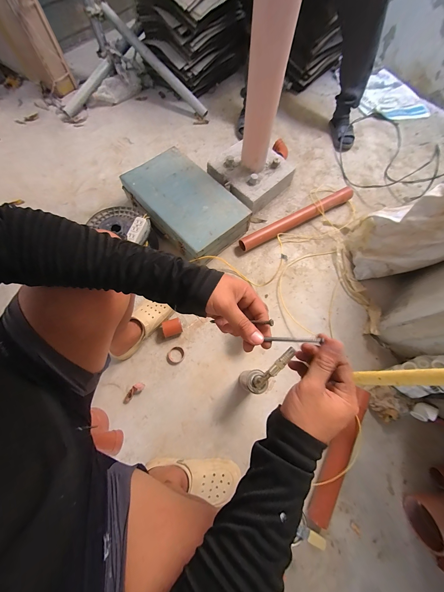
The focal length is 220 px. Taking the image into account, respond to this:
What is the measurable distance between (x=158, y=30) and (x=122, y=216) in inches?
41.06

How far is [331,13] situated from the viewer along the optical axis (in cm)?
100.4

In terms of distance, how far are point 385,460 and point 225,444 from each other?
52.3 centimetres

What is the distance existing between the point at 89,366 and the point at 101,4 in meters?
1.66

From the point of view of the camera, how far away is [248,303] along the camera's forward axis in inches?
11.70

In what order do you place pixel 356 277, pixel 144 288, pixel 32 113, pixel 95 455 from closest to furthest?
pixel 144 288
pixel 95 455
pixel 356 277
pixel 32 113

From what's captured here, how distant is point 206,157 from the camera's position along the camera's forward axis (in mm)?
1138

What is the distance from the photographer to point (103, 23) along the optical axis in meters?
1.06

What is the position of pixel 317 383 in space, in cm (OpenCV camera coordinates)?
(10.8, 10.0, 24.6)

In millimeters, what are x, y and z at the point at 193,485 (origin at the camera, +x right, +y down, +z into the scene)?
(-75, 493, 563)

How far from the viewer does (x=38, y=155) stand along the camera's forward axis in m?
1.10

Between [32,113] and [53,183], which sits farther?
[32,113]

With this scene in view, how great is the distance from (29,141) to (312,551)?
206.8 cm

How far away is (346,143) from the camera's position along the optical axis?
1.17m

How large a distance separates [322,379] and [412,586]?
0.88 metres

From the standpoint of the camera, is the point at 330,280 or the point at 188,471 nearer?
the point at 188,471

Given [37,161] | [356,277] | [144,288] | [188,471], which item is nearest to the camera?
[144,288]

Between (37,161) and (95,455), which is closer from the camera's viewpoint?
(95,455)

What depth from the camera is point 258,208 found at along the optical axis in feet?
3.32

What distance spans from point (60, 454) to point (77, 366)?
0.475 ft

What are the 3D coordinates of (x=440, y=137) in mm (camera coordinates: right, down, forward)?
(1275, -925, 1264)

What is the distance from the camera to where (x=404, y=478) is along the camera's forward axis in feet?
2.26

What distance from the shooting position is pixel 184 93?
118.1cm
